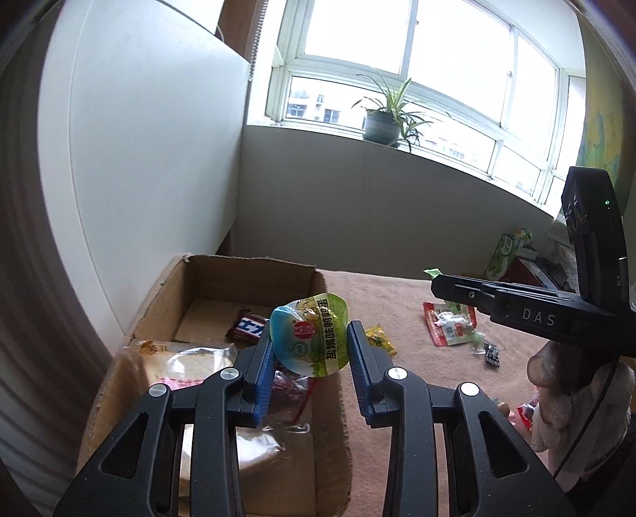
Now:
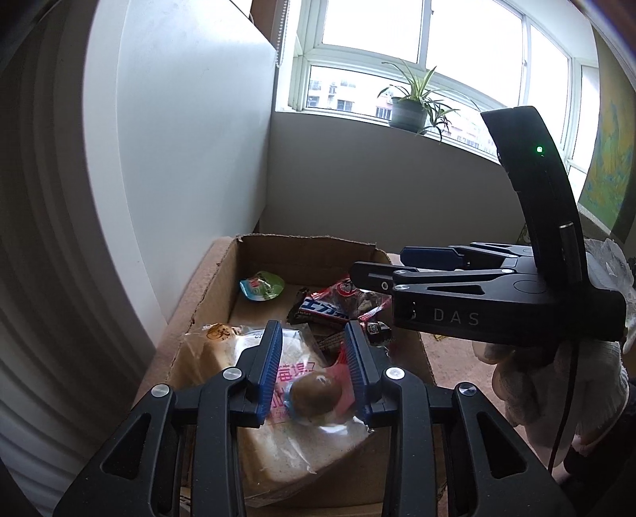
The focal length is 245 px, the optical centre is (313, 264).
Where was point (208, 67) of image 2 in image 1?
[166, 90]
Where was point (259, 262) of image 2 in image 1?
[205, 281]
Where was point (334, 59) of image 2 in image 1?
[315, 70]
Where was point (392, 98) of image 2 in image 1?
[366, 110]
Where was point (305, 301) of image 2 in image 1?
[242, 322]
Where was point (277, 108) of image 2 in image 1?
[250, 122]
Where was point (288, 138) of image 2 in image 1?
[259, 151]
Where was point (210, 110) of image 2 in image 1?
[169, 132]
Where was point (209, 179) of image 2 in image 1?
[168, 198]
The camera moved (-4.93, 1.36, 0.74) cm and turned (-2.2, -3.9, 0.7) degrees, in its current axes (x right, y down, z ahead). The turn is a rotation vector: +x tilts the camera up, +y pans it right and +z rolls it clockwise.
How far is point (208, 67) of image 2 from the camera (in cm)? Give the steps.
Match in image 1: (166, 90)
Lens distortion: too large to triangulate
Depth by eye ≈ 21.5 cm
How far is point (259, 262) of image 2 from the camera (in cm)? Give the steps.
Match in image 1: (205, 281)
Lens distortion: too large to triangulate
Depth by eye ≈ 28.4 cm
